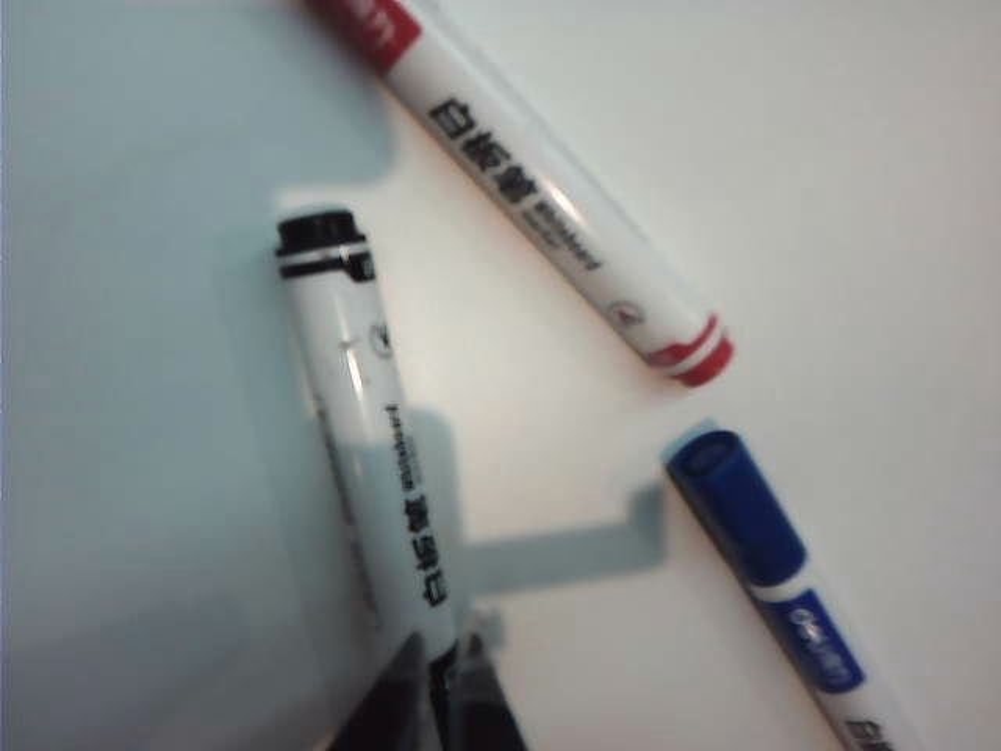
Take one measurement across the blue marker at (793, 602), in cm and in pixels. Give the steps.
Physical size ≈ 1.3 cm
Endpoints: (767, 618), (822, 585)
Size in pixels = √((822 − 767)² + (618 − 585)²) = 64 px
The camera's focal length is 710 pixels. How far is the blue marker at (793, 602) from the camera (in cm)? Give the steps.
Distance = focal length × physical size ÷ size in pixels = 710 × 1.3 ÷ 64 = 14.4 cm
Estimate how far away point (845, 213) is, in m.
0.154
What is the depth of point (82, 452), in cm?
11.9
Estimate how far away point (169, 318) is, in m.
0.120
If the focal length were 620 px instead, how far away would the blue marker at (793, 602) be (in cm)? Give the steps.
Distance = focal length × physical size ÷ size in pixels = 620 × 1.3 ÷ 64 = 12.6 cm
